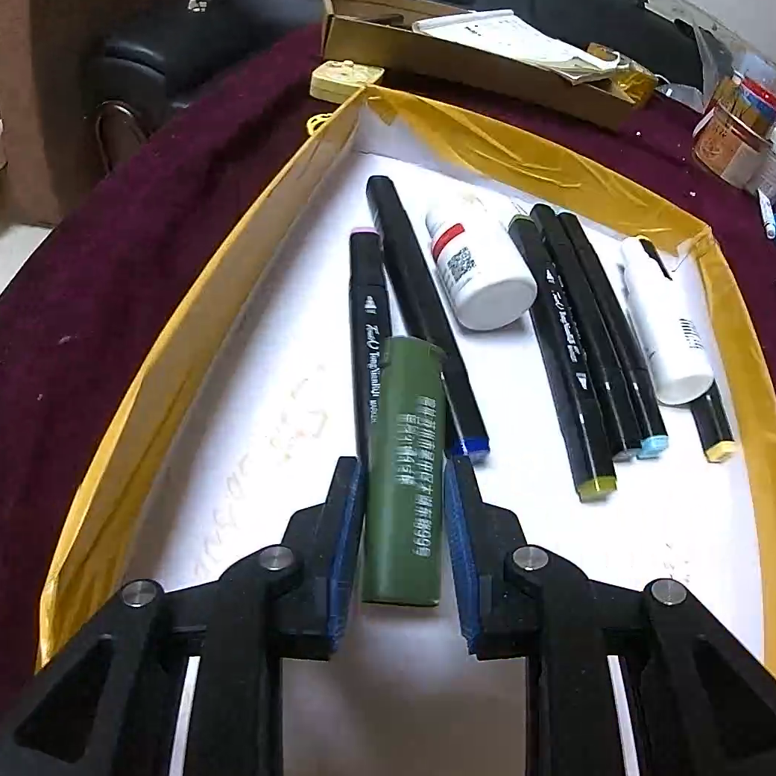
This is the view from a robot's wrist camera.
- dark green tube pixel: (x=405, y=468)
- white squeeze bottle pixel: (x=670, y=326)
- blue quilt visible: no
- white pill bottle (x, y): (x=480, y=267)
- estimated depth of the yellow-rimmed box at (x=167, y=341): 105 millimetres
